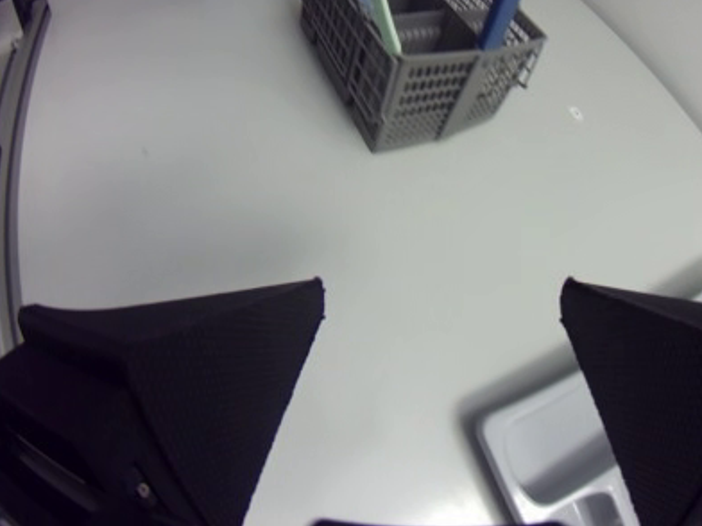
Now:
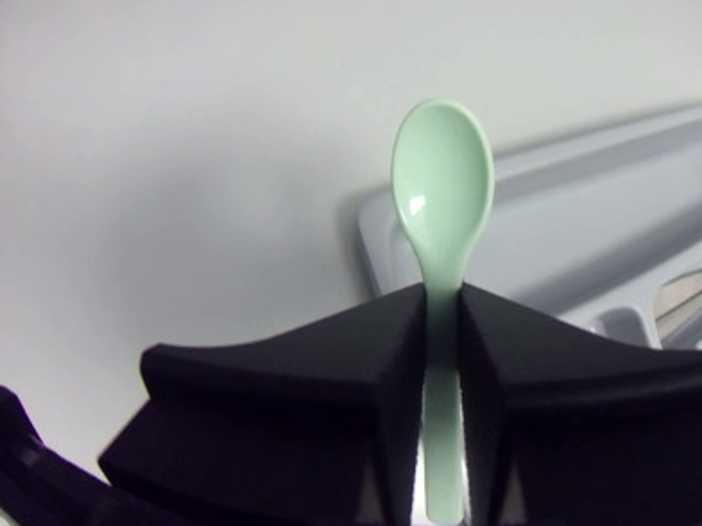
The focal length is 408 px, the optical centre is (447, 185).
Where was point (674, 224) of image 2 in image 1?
hidden
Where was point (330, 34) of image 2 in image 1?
[422, 253]
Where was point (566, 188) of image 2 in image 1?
hidden
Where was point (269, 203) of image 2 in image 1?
[402, 415]
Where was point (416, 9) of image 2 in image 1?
[487, 219]
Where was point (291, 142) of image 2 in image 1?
[409, 363]
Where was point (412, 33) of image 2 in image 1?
[488, 246]
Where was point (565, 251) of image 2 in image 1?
hidden
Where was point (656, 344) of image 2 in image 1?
hidden
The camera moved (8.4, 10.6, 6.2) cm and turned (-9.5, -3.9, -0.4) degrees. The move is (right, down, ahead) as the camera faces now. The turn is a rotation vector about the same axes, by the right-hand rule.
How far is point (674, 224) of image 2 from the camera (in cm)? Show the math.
Match in image 1: hidden, so can't triangulate
Depth ≈ 27.2 cm
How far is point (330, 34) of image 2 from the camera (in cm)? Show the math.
Match in image 1: (422, 253)
Lens distortion: too large to triangulate
Depth ≈ 26.4 cm
